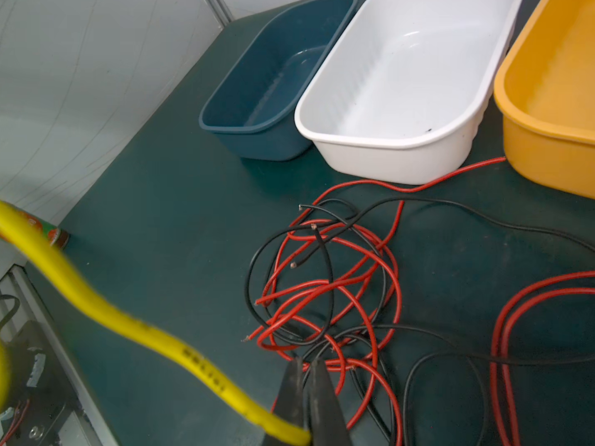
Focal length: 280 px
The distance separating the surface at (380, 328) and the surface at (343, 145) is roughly 13.9 cm.
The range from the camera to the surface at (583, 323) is 15.4 cm.
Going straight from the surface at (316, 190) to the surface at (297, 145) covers 5.9 cm.
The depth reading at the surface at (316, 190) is 30.0 cm.
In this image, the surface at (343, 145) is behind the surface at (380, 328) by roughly 3.2 cm.
